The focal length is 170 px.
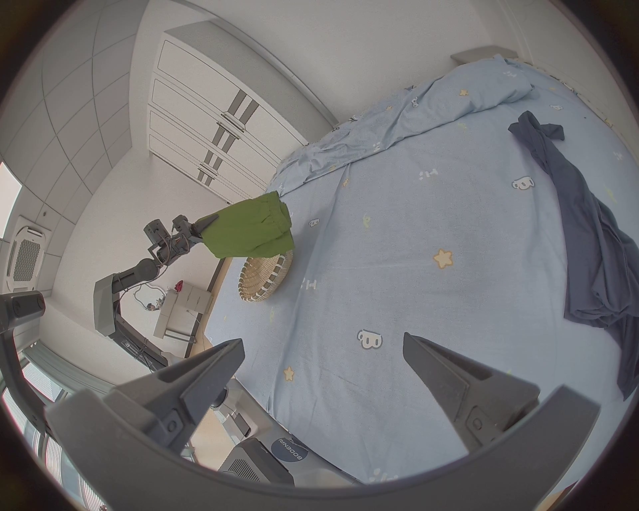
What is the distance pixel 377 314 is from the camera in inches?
12.30

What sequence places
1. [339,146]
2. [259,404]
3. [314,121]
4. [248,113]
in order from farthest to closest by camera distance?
[314,121] > [248,113] > [339,146] > [259,404]

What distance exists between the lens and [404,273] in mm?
312

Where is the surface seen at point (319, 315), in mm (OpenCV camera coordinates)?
(1, 145, 408)

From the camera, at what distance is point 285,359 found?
1.343 feet

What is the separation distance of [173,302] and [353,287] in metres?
3.347

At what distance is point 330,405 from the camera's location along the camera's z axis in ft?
0.896

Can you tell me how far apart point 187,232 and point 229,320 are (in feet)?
1.753

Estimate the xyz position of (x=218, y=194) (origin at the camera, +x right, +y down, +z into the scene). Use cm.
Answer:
(-141.1, -86.9, 213.0)

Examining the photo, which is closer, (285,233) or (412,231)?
(412,231)

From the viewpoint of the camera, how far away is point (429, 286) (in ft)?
0.880

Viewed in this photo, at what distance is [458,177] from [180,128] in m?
2.156

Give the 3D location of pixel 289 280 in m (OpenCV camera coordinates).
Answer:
(-0.095, 0.080, 0.558)

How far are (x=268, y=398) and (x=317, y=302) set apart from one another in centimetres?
30.1

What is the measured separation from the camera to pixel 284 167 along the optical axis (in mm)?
1093

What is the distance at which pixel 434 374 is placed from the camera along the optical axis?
0.058 meters

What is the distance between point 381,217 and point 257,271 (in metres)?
0.541

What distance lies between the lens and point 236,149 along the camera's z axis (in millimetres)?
1357

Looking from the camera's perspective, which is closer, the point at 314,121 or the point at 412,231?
the point at 412,231

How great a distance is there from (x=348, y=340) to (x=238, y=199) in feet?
7.704

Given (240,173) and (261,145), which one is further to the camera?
(240,173)

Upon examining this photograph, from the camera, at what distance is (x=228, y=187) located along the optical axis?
1.947 meters

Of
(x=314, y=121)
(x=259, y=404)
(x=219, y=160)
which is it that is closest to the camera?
(x=259, y=404)
